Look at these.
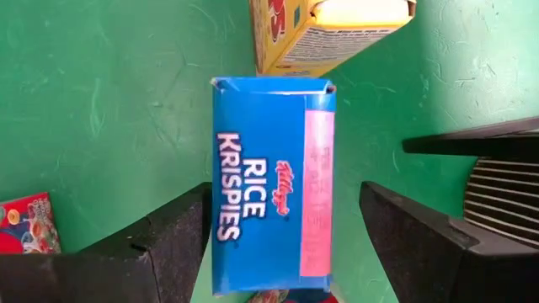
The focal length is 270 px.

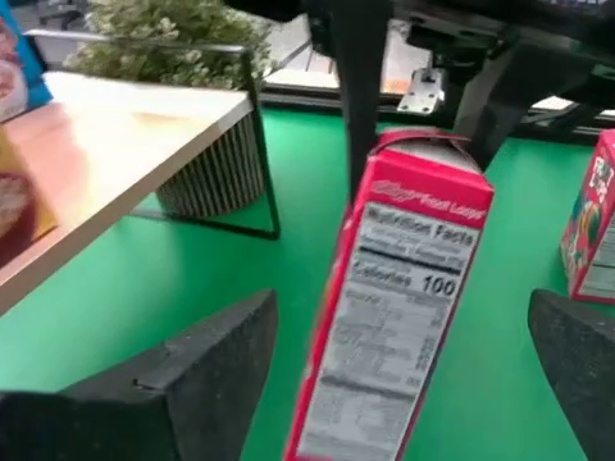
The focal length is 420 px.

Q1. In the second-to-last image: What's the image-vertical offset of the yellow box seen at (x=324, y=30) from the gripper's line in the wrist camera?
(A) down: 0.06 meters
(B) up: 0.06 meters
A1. B

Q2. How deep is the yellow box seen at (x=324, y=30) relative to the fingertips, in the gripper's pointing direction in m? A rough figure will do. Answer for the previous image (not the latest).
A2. 0.01 meters

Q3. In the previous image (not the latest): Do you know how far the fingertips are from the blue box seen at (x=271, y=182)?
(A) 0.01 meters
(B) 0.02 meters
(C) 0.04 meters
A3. B

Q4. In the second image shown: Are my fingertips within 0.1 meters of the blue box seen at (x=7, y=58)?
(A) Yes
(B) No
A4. B

